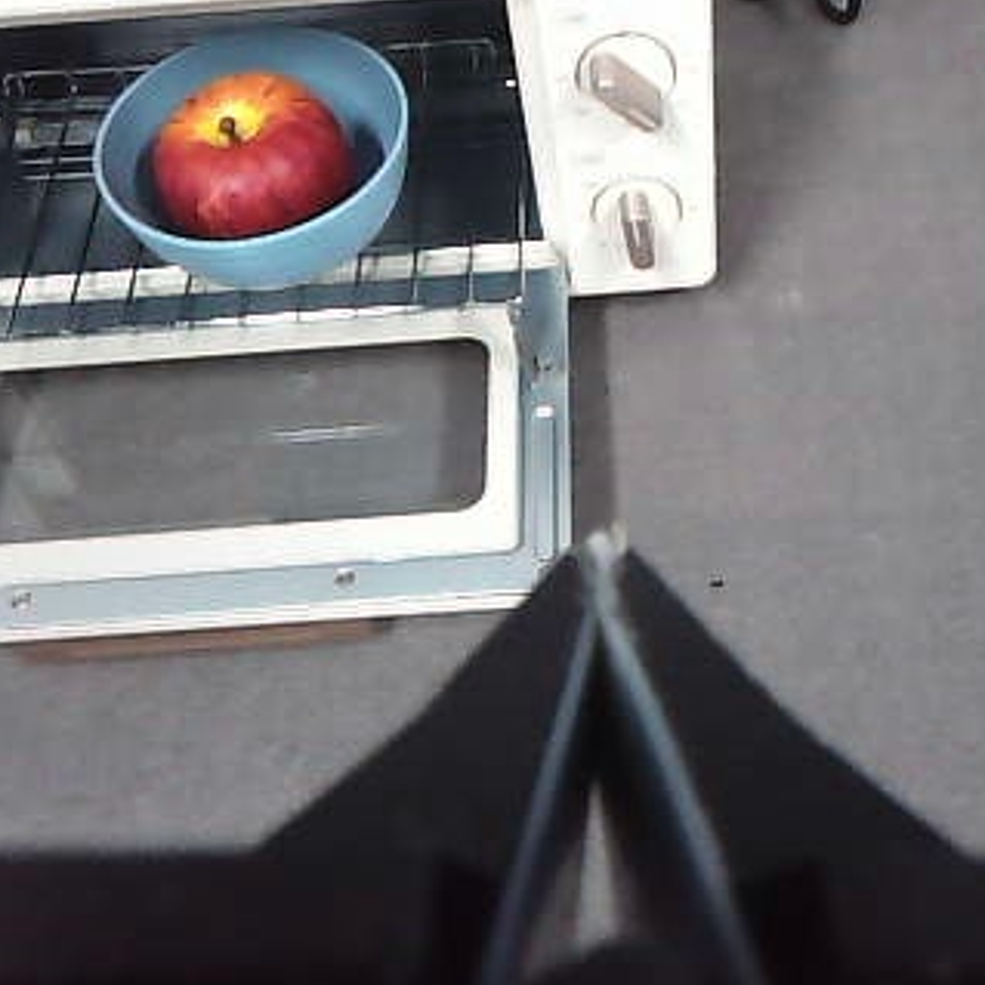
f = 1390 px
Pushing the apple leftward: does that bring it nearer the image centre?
no

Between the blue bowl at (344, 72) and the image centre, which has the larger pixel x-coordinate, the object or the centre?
the centre

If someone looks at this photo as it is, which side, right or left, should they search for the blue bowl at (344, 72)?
left

